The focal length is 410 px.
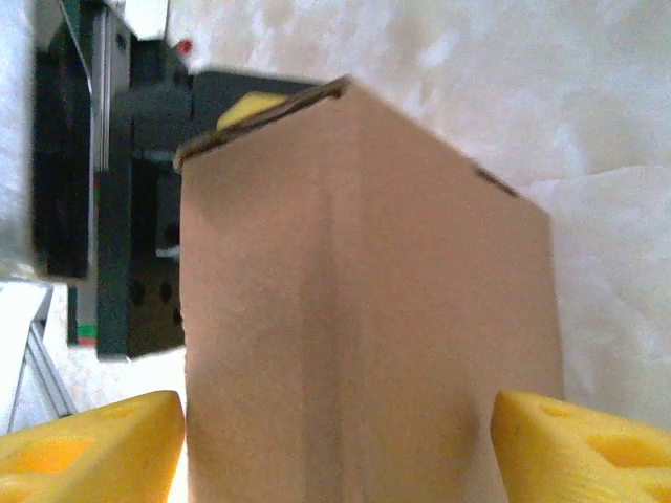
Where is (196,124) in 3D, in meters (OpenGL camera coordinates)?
(-0.036, 0.035, -0.108)

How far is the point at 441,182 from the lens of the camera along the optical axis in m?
0.099

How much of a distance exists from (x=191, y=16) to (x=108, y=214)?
1.227ft

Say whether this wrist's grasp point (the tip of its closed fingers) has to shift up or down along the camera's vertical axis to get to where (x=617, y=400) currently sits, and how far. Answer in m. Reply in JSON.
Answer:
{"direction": "down", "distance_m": 0.023}

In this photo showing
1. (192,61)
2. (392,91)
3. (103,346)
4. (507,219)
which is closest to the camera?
(103,346)

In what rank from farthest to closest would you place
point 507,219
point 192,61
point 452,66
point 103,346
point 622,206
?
1. point 192,61
2. point 452,66
3. point 622,206
4. point 507,219
5. point 103,346

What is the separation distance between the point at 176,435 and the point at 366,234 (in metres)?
0.062

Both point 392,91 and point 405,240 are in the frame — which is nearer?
point 405,240

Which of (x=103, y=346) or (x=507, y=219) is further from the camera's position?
(x=507, y=219)

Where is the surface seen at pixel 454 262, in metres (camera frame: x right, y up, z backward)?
(0.029, -0.002, -0.101)

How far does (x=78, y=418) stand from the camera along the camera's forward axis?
7.6cm

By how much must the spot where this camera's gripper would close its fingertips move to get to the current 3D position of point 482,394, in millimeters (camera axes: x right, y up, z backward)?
(38, -1, -13)

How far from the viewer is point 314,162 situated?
74 mm

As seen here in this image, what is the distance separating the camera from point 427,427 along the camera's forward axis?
8.3 centimetres

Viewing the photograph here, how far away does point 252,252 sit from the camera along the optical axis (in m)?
0.082

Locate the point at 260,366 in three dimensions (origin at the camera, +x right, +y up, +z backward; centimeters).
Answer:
(-1.5, -2.1, -8.0)

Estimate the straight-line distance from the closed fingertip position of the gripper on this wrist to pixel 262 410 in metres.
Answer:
0.021

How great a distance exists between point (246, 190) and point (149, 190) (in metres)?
0.044

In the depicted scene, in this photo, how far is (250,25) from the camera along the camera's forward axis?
1.099ft

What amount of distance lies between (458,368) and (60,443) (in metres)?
0.081

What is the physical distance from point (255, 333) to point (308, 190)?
30 millimetres

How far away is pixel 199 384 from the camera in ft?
0.293

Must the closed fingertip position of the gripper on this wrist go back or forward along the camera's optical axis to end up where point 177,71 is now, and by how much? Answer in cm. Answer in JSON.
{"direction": "forward", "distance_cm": 4.5}

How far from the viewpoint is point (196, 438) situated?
90 millimetres

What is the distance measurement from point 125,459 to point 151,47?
0.404 ft

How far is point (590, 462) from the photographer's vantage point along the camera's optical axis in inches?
2.43

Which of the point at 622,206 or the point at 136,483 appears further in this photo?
the point at 622,206
